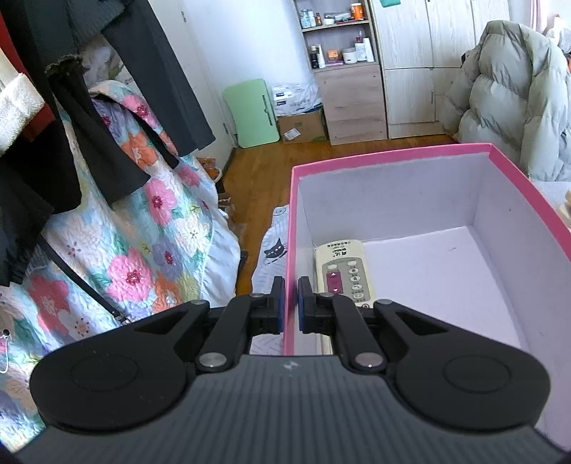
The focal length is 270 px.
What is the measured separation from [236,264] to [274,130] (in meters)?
1.484

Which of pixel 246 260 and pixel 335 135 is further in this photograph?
pixel 335 135

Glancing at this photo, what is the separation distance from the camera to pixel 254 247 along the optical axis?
1399mm

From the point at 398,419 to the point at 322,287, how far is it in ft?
0.688

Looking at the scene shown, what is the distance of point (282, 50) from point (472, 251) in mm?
2113

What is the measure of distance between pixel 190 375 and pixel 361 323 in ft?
0.171

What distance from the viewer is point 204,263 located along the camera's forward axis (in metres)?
1.020

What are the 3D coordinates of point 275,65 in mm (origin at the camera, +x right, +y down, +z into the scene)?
(-95, -1253, 1921)

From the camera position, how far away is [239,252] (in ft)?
3.995

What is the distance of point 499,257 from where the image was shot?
0.656ft

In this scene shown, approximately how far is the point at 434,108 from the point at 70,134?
211.9 centimetres

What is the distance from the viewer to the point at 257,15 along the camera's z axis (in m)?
1.627

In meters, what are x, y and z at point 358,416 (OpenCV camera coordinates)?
(0.014, 0.040, 0.041)

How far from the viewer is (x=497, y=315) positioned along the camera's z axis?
6.92 inches

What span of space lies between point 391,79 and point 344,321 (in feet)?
6.376

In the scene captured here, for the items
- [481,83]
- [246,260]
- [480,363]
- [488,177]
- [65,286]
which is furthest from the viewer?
[246,260]

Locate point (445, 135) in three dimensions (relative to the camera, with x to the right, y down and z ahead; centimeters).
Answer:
(124.2, -65.7, 175.4)

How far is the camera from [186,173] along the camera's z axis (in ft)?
3.342

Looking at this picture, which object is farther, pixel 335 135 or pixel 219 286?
pixel 335 135

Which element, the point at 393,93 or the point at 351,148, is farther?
the point at 351,148

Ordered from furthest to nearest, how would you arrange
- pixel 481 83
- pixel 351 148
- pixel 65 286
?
1. pixel 351 148
2. pixel 481 83
3. pixel 65 286

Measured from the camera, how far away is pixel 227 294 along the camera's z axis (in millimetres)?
1090

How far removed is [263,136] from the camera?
7.628ft
